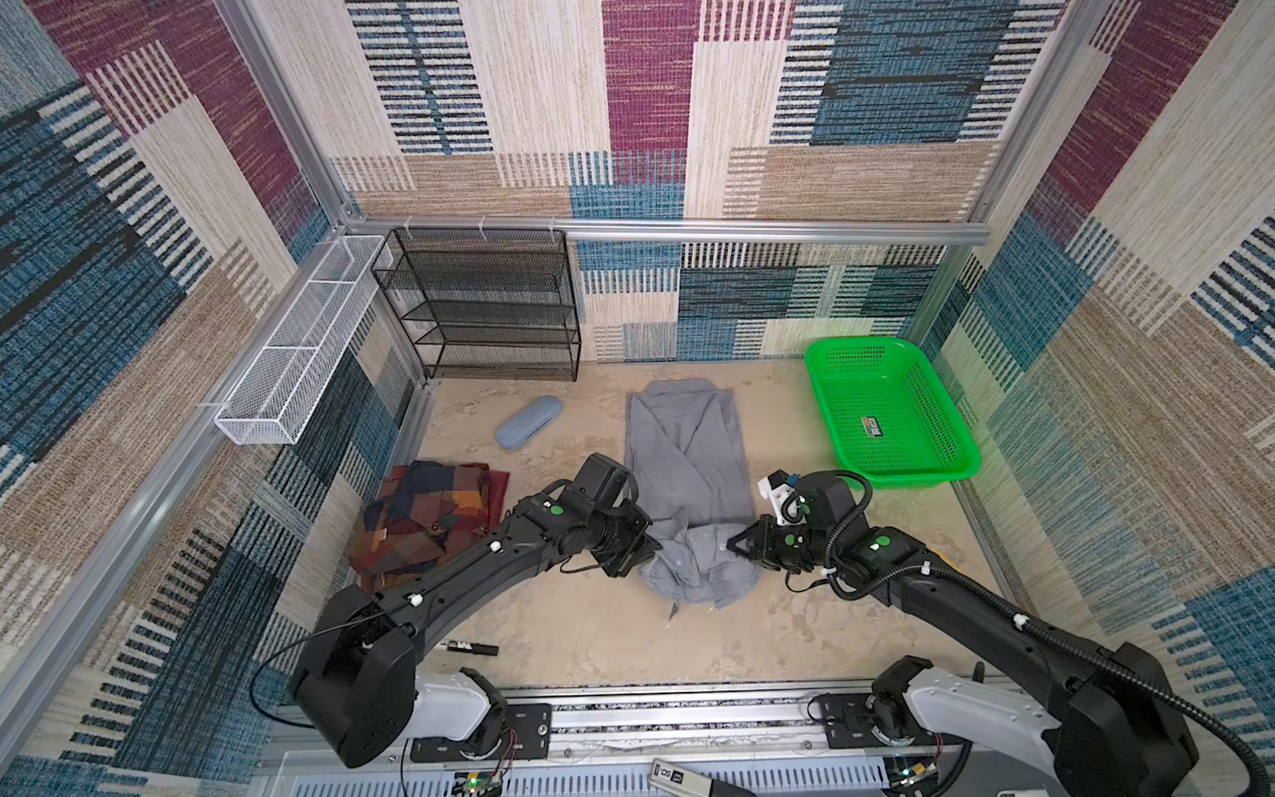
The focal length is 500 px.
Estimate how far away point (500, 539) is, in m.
0.544
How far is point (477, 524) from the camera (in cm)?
91.6
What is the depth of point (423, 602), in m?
0.457
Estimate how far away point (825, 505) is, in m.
0.641
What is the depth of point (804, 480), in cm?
68.6
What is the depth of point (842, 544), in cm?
63.5
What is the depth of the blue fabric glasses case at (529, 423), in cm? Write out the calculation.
Opposite edges: (499, 448), (559, 398)
Actual size: about 17.2 cm
Size in pixels = sqrt((559 - 499)^2 + (448 - 398)^2) = 78 px
Depth = focal length * actual size / size in pixels = 500 * 17.2 / 78 = 110.3 cm
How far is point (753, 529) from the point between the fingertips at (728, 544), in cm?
6.2
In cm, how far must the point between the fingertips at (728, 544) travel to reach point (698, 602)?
10.3
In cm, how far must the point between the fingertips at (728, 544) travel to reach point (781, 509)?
11.5
